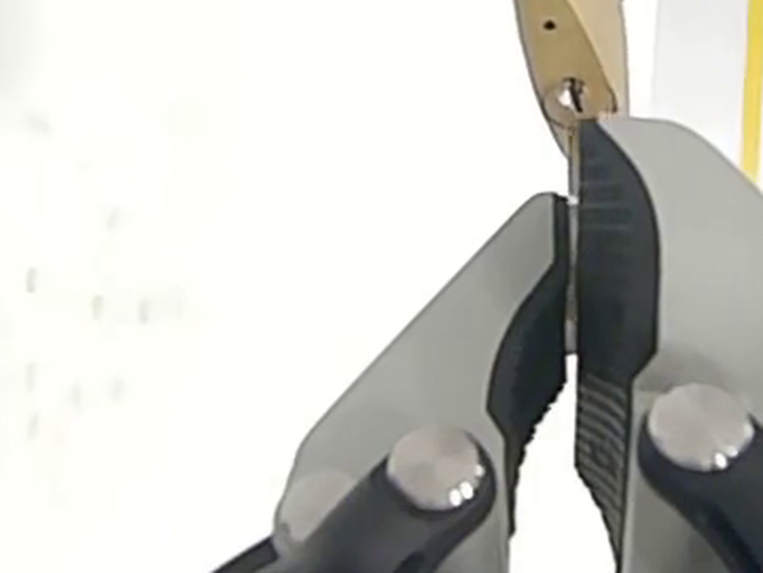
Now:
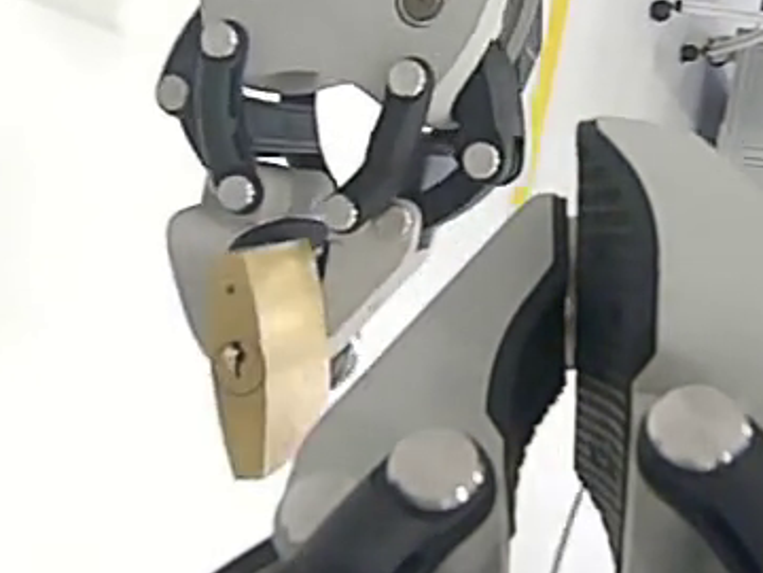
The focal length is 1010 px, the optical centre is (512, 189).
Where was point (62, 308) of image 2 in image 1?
[316, 166]
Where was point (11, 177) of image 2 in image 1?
[245, 45]
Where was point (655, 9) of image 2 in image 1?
out of view
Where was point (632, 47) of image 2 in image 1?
out of view
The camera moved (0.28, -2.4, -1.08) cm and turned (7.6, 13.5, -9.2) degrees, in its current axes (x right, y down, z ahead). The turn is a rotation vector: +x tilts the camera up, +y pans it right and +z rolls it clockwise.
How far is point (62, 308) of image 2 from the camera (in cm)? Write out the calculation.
In image 1: (316, 166)
Lens distortion: too large to triangulate
Estimated depth ≈ 38.4 cm
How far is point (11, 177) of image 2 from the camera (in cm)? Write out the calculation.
In image 1: (245, 45)
Lens distortion: too large to triangulate
Estimated depth ≈ 35.9 cm
